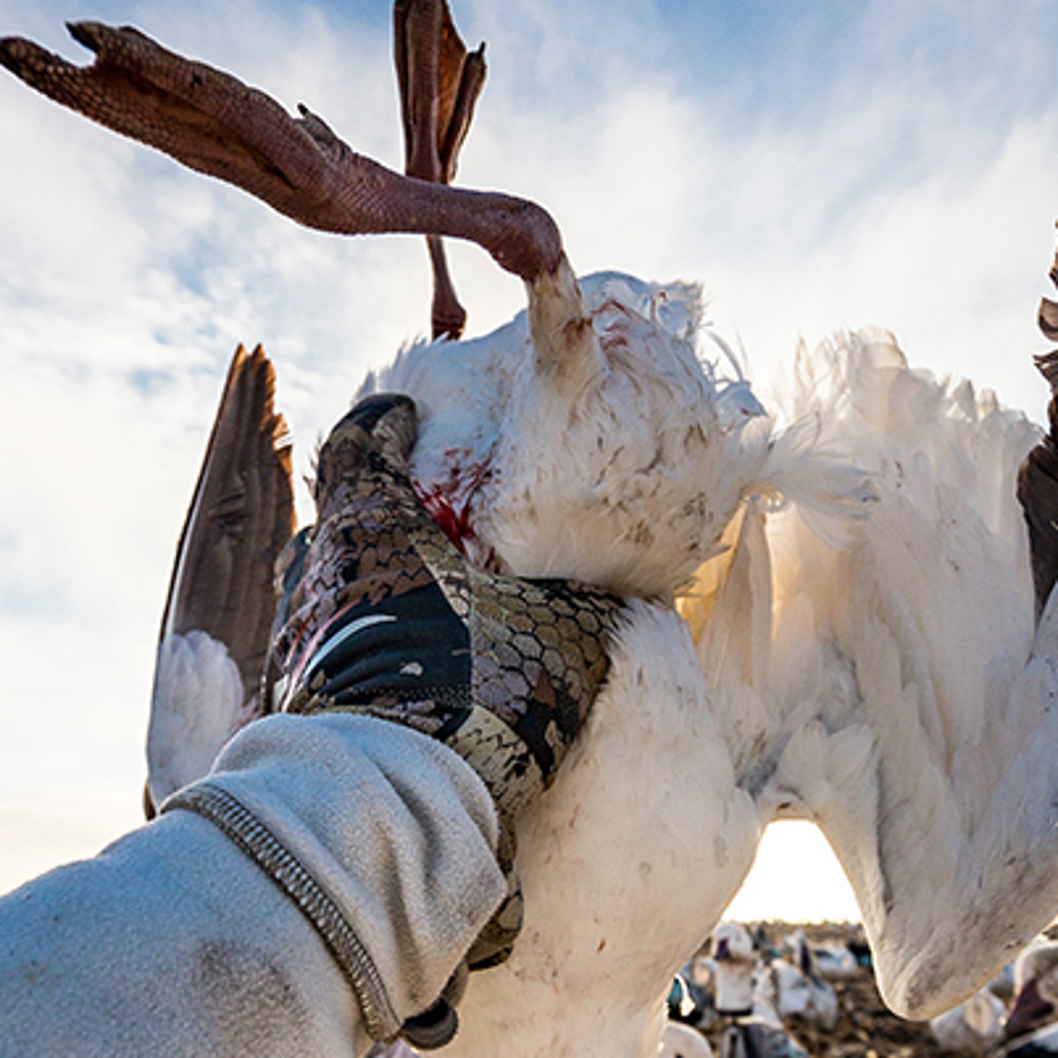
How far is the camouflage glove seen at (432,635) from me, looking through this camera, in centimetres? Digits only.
30.6
